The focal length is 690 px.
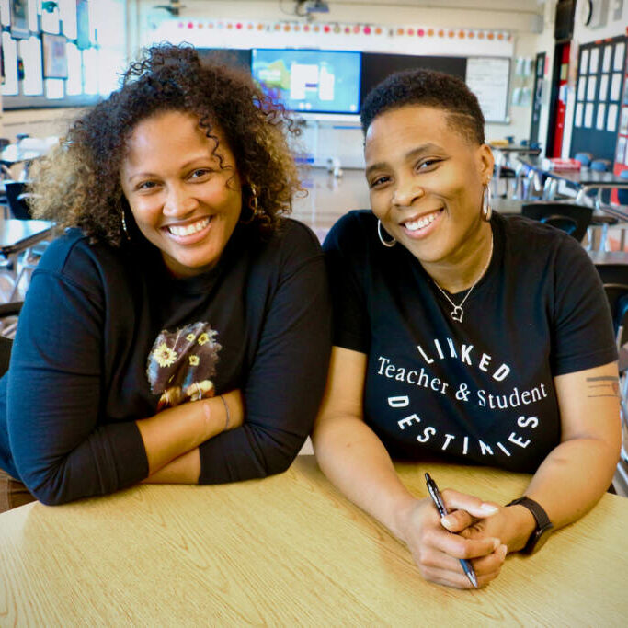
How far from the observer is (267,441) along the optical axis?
48.1 inches

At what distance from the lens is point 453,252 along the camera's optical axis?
4.16ft

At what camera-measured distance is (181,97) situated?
120cm

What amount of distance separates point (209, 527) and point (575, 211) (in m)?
3.66

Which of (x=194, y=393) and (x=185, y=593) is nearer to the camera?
(x=185, y=593)

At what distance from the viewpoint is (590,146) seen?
10.0m

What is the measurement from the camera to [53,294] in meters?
1.15

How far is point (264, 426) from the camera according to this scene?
49.1 inches

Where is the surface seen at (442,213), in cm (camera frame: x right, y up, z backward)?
(23, 18, -125)

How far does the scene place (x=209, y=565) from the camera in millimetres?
963

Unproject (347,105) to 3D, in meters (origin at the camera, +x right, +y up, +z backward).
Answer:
(0.60, 3.78, -12.54)

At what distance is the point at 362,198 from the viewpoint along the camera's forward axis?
10.1 metres

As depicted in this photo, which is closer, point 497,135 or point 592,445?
point 592,445

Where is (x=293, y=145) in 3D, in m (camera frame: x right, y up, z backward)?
(-0.04, 0.36, -1.48)

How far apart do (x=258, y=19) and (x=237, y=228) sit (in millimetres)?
12022

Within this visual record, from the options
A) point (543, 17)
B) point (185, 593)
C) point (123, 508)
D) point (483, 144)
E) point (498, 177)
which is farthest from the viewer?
point (543, 17)

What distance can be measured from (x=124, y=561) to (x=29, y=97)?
896 cm

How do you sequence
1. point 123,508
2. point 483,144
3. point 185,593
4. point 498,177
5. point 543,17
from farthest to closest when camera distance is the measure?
point 543,17 > point 498,177 > point 483,144 > point 123,508 > point 185,593

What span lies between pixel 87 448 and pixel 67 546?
17cm

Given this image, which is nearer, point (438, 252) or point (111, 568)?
point (111, 568)

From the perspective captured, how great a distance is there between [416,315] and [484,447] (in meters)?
0.27

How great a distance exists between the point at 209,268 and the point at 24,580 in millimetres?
600

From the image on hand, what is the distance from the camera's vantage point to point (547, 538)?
1038 mm
